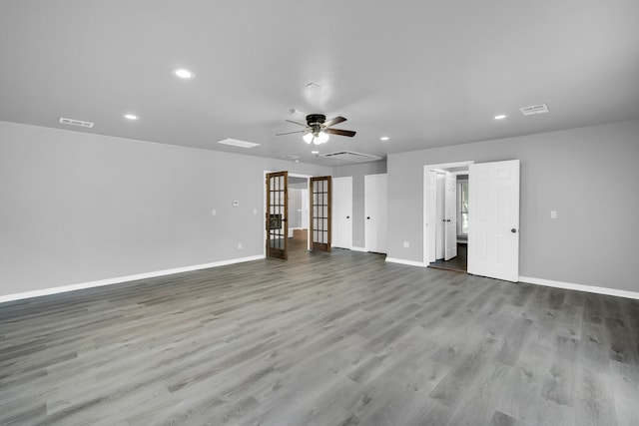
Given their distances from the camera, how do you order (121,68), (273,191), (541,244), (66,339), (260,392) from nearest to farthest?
1. (260,392)
2. (121,68)
3. (66,339)
4. (541,244)
5. (273,191)

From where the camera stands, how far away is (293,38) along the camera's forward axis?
6.77ft

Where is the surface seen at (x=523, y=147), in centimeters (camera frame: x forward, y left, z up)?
(500, -361, 116)

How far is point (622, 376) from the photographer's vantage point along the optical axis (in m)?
2.31

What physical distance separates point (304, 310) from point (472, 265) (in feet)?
12.0

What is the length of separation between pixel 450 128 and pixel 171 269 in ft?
19.0

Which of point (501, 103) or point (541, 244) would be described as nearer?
point (501, 103)

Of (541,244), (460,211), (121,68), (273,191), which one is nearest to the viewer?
(121,68)

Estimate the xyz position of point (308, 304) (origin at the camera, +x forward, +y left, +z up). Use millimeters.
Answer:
(3928, 159, -1276)

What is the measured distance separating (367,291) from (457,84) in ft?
10.2

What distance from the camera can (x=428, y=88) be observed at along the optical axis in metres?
2.97

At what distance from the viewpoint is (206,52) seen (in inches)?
89.0

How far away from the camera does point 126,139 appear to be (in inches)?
203

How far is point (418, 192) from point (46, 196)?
671cm

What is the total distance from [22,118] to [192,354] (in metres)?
4.13

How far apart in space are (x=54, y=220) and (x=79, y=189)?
605mm

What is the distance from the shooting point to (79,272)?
15.4 ft

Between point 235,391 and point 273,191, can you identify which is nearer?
point 235,391

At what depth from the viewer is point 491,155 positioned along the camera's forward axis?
5.34 meters

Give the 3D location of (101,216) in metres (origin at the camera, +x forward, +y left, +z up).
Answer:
(4.90, 3.78, -0.07)

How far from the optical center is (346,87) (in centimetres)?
291

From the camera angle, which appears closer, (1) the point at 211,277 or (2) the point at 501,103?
(2) the point at 501,103

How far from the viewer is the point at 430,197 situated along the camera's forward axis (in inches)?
248
